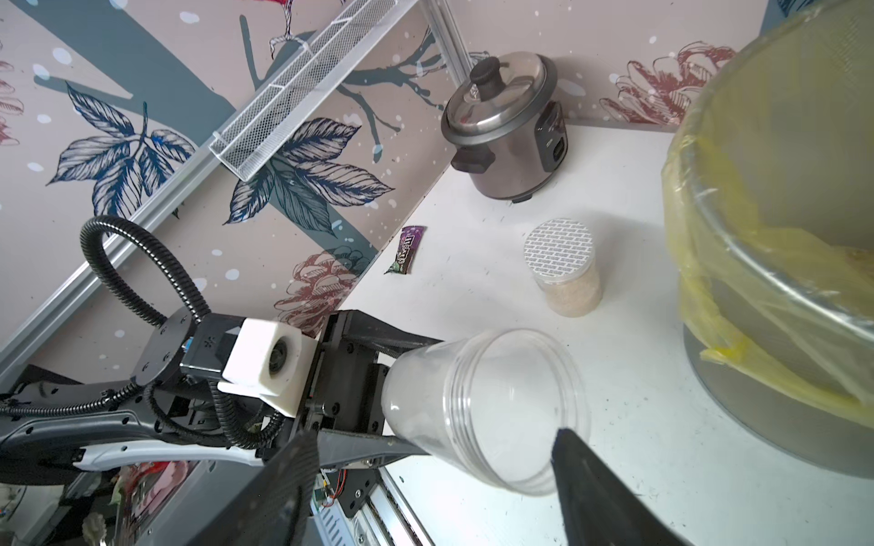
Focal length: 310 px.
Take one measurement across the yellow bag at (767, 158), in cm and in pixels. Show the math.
True size ≈ 21.7 cm
Edges: (767, 34), (767, 385)
Apparent size = 385 - 34 = 351 px
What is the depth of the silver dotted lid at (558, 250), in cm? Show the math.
True size ≈ 8.4 cm
Edges: (551, 219), (566, 280)
Apparent size = √((566 - 551)² + (280 - 219)²) = 63 px
Depth = focal length × true size / apparent size = 310 × 8.4 / 63 = 41.3 cm
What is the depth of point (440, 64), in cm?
76.0
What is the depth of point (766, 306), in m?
0.156
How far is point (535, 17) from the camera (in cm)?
58.5
